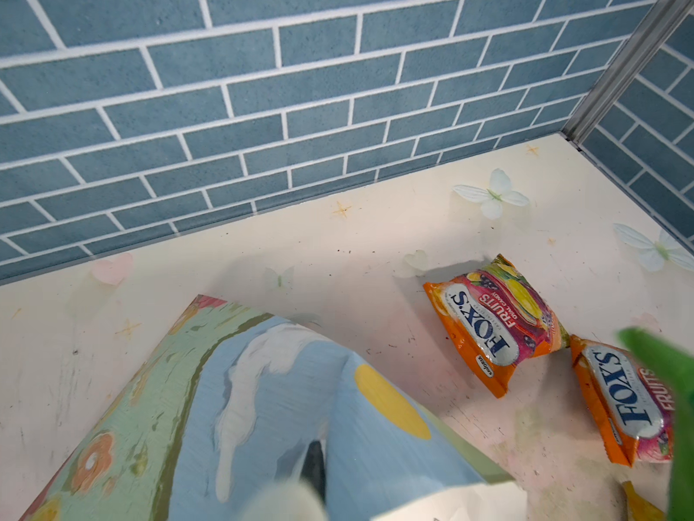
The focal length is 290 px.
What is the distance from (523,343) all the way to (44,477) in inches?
20.05

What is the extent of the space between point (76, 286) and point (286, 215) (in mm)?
297

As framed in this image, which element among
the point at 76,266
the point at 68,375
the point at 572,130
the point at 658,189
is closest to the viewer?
the point at 68,375

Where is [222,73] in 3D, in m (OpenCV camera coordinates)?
(-0.133, -0.183, 0.313)

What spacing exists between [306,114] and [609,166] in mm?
605

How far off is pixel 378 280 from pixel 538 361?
21.2cm

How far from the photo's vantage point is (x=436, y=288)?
0.354 meters

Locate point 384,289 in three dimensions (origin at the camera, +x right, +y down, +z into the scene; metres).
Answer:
(0.050, 0.039, 0.400)

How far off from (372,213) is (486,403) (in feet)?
0.928

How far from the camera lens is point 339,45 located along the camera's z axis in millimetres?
343

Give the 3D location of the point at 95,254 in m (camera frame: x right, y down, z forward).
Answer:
(-0.380, -0.009, 0.413)

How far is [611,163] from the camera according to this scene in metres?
0.620

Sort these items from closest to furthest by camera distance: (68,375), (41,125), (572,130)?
1. (41,125)
2. (68,375)
3. (572,130)

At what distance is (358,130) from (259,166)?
0.495ft

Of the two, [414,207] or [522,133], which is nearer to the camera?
[414,207]

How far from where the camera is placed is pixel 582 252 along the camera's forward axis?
462 millimetres

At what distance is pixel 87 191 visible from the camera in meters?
0.342

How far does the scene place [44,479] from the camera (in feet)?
0.831

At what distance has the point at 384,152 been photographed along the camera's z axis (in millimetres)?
497

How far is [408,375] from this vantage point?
1.117ft

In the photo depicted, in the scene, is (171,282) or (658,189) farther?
(658,189)

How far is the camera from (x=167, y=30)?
27.0 cm

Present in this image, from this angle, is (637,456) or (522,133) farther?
(522,133)
